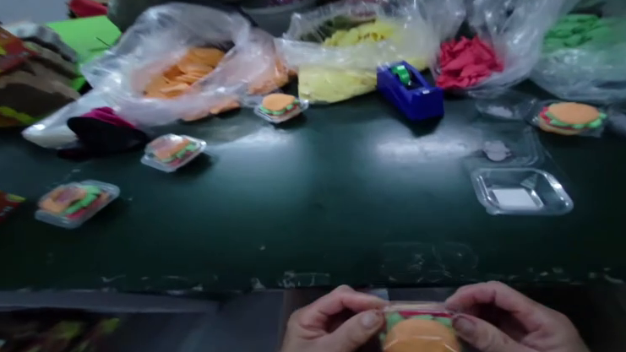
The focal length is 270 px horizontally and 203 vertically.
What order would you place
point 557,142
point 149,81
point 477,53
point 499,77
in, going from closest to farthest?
point 557,142 < point 499,77 < point 477,53 < point 149,81

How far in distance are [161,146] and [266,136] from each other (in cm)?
16.5

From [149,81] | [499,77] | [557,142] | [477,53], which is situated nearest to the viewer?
[557,142]

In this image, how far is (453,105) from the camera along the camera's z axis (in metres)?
0.466

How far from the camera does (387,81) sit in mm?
457

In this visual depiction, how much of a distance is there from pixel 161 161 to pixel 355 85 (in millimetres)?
382

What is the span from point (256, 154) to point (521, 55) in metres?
0.489

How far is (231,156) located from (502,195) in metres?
0.412

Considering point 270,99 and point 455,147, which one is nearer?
point 455,147

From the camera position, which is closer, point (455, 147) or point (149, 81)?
point (455, 147)

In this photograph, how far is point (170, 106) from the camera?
0.550 meters

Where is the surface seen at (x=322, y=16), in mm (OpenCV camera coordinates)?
(22, -466, 570)

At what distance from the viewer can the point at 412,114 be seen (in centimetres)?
41.4

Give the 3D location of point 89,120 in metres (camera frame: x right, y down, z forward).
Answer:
(-0.401, -0.135, 0.539)

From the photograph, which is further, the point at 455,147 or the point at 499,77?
the point at 499,77

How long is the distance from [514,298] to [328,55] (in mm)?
508

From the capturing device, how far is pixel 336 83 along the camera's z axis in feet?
1.678

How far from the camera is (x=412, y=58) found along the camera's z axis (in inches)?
20.71

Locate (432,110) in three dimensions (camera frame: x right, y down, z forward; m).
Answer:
(0.192, -0.140, 0.402)

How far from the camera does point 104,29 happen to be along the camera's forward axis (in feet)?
5.441

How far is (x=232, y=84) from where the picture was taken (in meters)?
0.554

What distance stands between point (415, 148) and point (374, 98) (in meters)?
0.233

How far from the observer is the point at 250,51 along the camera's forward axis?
0.581 meters
